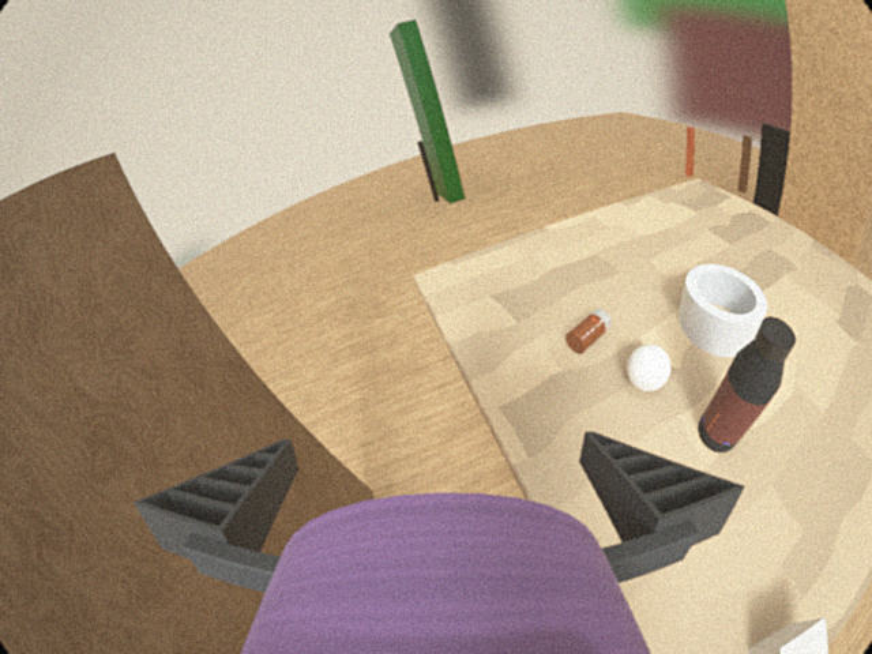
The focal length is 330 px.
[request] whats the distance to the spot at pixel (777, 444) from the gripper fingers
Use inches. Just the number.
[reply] 12.5
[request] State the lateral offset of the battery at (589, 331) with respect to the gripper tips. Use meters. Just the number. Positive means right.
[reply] 0.155
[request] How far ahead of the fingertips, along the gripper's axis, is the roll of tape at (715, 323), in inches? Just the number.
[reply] 5.7
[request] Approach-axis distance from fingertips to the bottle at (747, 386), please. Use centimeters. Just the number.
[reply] 4.2
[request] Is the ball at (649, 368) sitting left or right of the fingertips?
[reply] right
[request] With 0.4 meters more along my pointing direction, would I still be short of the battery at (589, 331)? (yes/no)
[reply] no
